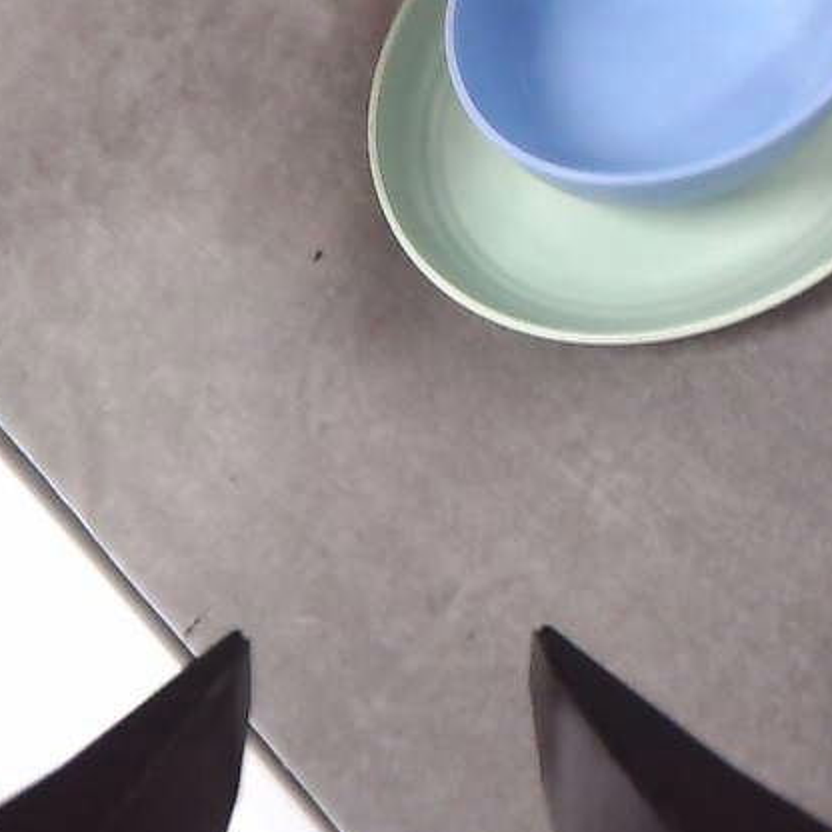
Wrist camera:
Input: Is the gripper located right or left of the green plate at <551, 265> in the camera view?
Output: left
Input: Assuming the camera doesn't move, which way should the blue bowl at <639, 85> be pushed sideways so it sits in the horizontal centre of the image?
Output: left
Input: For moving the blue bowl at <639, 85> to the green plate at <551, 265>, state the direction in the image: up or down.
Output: down
